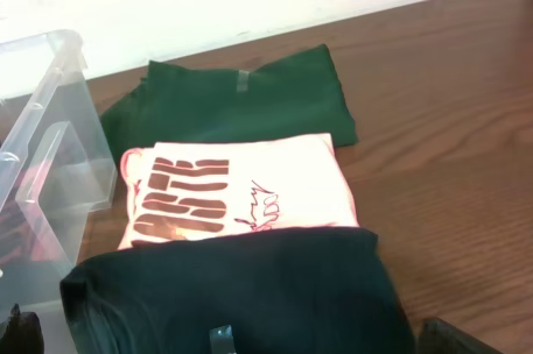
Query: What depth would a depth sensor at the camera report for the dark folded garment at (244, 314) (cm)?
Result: 20.8
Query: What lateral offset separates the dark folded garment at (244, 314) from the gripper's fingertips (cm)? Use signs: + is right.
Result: 0.8
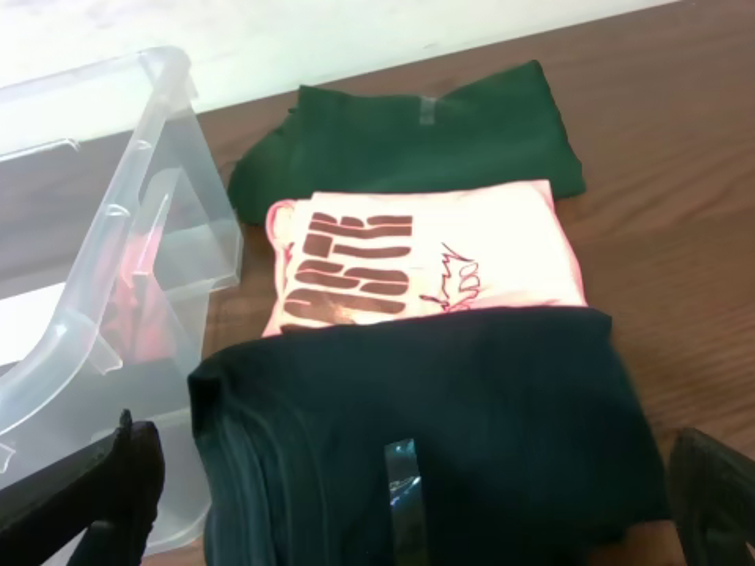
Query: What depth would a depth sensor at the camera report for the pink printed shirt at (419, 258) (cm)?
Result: 29.8
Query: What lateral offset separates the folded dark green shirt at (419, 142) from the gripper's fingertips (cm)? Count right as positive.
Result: 0.2
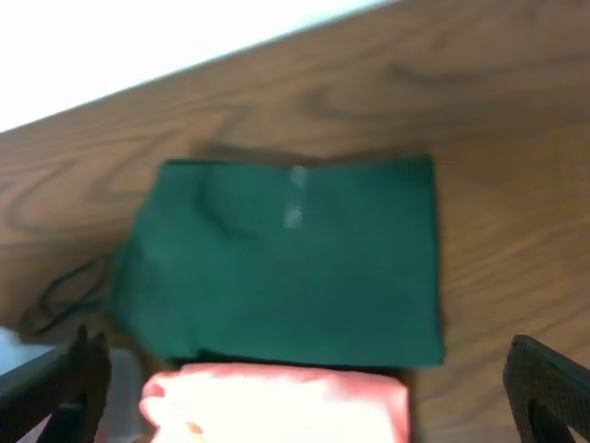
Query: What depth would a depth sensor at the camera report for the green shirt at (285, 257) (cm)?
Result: 30.4
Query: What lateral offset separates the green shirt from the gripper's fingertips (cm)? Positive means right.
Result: -1.8
